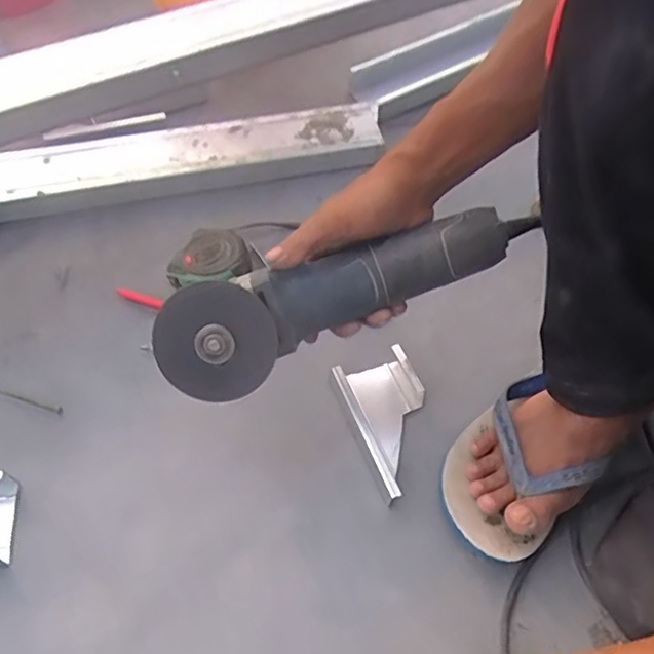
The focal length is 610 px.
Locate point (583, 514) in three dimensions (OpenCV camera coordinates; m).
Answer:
(0.237, 0.174, 0.546)

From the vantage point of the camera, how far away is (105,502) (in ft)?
1.837

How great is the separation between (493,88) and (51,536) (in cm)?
52.3

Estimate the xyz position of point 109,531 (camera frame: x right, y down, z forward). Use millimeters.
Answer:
(-200, 188, 545)

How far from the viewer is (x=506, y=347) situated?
2.132ft

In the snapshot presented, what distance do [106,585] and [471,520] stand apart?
1.057ft

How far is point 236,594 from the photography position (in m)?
0.502

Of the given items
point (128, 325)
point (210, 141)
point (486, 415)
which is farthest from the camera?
point (210, 141)

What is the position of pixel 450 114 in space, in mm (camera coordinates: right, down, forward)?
(94, -158, 484)

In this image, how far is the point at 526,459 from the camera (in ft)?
1.734

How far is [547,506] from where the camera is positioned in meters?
0.501

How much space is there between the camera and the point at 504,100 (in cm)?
48.5

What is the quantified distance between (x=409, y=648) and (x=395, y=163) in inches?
15.67

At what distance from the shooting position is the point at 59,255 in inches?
29.22

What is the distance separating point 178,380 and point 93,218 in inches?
14.94

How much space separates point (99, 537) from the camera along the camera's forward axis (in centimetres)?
54.0

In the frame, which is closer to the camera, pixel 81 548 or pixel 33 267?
pixel 81 548

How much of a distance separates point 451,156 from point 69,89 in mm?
367

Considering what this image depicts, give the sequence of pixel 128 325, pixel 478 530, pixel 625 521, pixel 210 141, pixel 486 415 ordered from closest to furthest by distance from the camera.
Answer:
pixel 625 521, pixel 478 530, pixel 486 415, pixel 128 325, pixel 210 141

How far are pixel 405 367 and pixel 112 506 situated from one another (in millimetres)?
311

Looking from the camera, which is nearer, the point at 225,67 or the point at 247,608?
the point at 247,608

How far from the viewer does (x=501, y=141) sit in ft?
1.651

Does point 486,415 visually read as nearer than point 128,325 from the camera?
Yes
